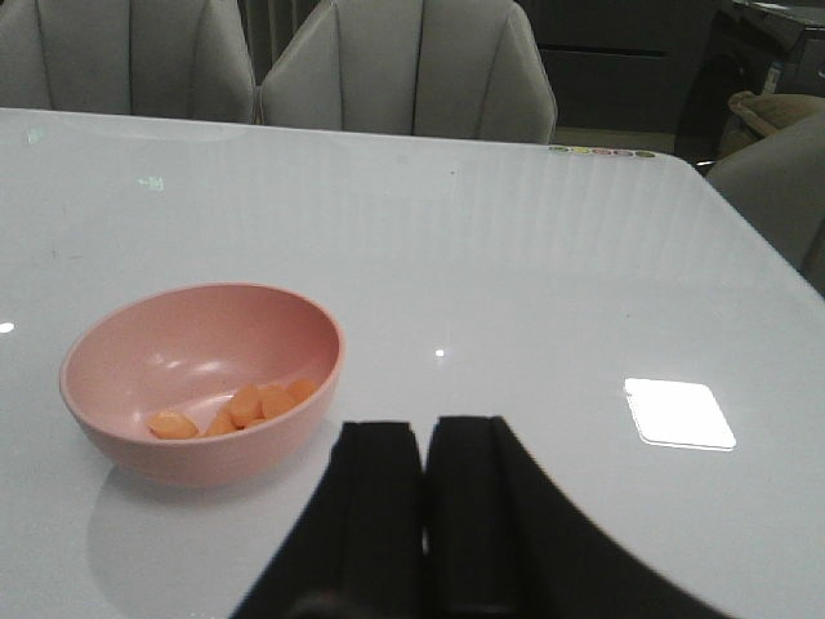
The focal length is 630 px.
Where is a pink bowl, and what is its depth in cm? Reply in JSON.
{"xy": [178, 348], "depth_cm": 37.1}
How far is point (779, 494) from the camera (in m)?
0.344
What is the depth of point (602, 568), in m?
0.072
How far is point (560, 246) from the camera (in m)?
0.589
